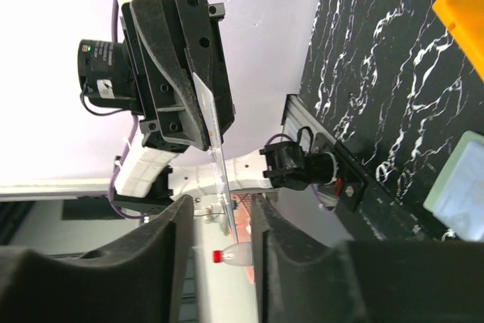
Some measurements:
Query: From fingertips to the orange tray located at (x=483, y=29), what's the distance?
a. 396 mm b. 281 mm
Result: b.
